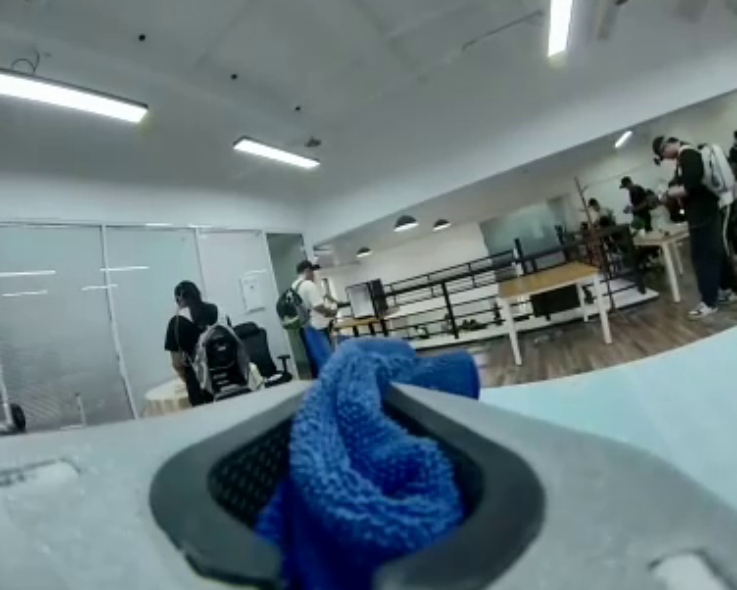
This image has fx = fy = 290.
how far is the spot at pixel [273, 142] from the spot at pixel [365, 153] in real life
1.45m
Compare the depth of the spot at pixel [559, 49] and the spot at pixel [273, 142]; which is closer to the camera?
the spot at pixel [559, 49]
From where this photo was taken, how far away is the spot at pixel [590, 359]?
2.32m
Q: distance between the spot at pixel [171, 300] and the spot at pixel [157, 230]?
0.79m
